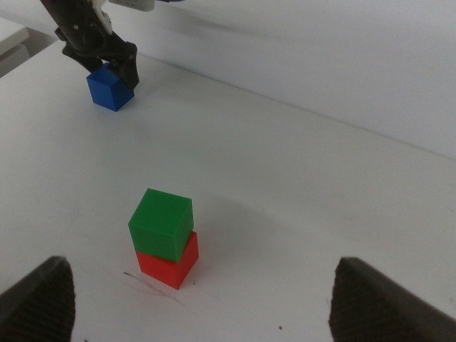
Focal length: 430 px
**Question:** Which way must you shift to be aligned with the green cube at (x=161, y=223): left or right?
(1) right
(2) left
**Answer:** 2

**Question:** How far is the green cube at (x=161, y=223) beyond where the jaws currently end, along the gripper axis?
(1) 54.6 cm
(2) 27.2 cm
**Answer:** 2

